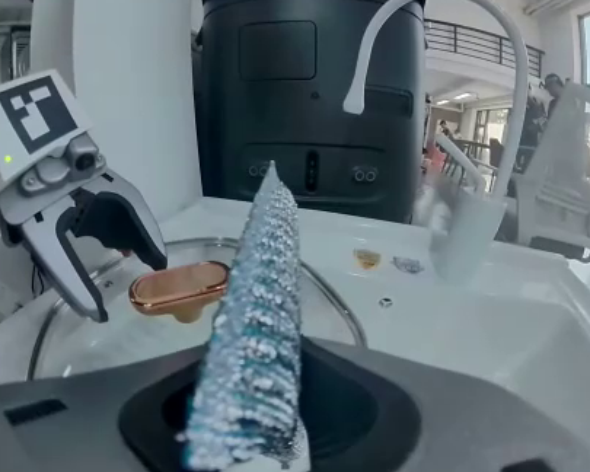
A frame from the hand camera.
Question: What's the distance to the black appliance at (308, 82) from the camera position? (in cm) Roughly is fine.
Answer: 39

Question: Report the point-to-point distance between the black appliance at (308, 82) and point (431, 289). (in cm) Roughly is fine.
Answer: 42

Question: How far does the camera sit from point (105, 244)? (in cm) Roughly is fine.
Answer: 19

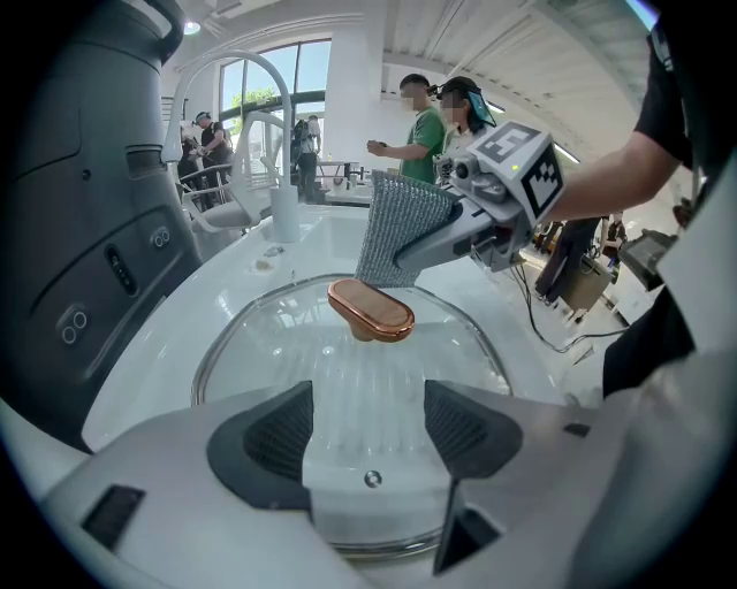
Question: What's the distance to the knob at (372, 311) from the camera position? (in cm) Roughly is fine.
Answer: 12

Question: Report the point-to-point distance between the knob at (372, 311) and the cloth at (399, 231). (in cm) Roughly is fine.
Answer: 9

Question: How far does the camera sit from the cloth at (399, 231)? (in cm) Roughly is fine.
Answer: 17

